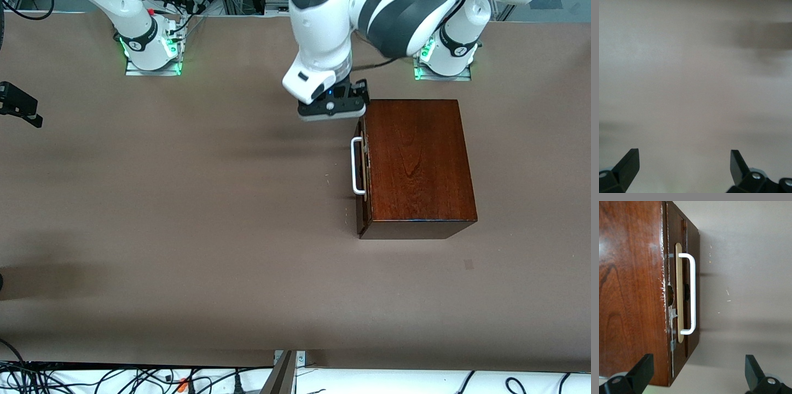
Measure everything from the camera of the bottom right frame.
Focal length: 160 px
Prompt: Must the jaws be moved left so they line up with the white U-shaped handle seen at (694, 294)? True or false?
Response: True

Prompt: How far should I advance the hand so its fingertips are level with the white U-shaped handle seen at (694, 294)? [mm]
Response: Around 151 mm

